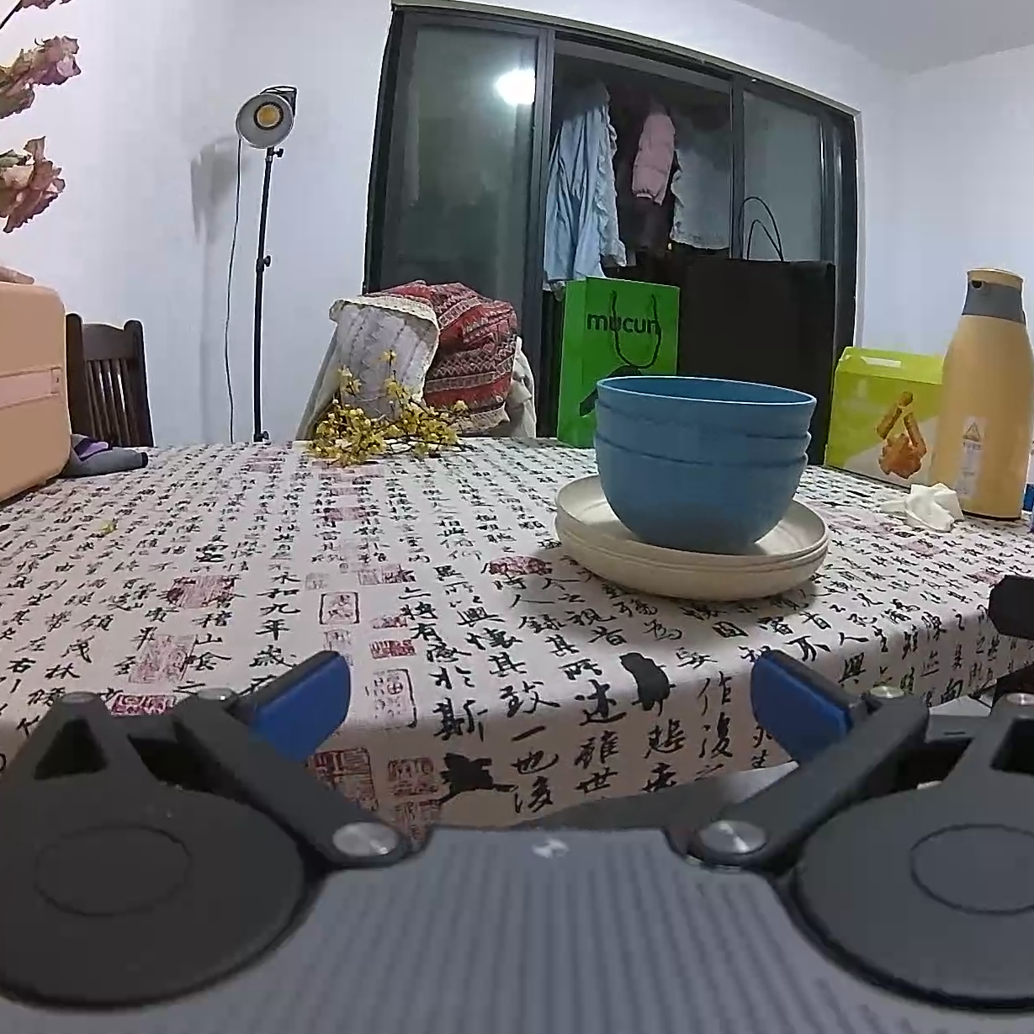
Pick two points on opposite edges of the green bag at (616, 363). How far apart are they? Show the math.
Real span ≈ 19.5 cm
Edges: (560, 361), (676, 366)
Span in the image = sqrt((676 - 560)^2 + (366 - 361)^2) = 116 px
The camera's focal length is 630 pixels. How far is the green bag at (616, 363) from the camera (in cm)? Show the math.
Distance from the camera = focal length * real span / span in the image = 630 * 19.5 / 116 = 105.9 cm
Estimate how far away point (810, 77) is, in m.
2.49
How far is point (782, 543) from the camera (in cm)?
45.0
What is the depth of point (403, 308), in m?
1.41
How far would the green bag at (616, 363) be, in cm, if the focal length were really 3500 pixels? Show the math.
Distance from the camera = focal length * real span / span in the image = 3500 * 19.5 / 116 = 588.4 cm
